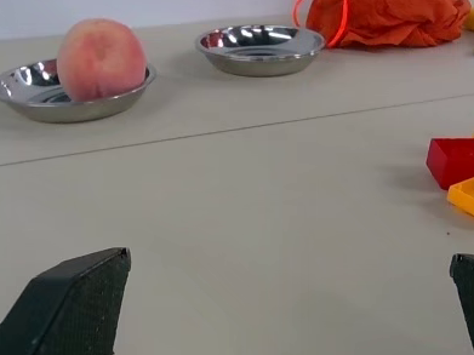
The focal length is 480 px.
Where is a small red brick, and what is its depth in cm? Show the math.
Pixel: (456, 159)
Edges: (461, 138), (461, 181)
Size in the image = 181 − 138 = 43 px
Physical size ≈ 2.8 cm
Depth = focal length × physical size ÷ size in the image = 480 × 2.8 ÷ 43 = 31.3 cm
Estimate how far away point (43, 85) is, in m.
0.455
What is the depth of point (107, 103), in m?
0.395
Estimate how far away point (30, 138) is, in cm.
38.0
